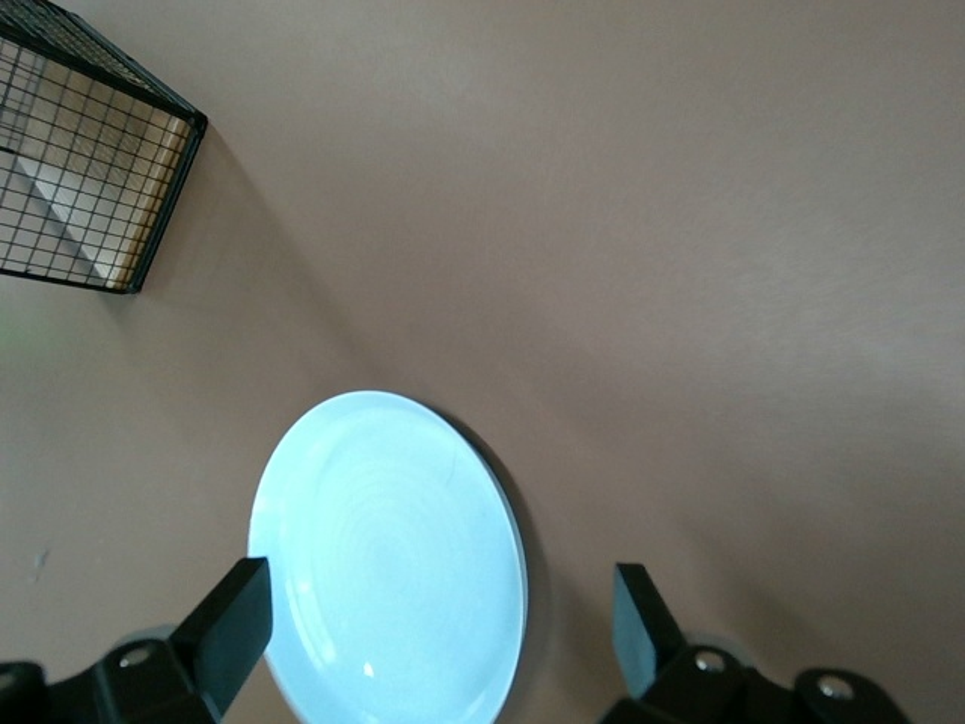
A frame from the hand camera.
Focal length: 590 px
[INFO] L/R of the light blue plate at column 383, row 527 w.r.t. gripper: Left.
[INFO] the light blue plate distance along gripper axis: 14.2 cm.
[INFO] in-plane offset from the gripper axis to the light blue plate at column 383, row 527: 4.2 cm to the left and 4.3 cm down.
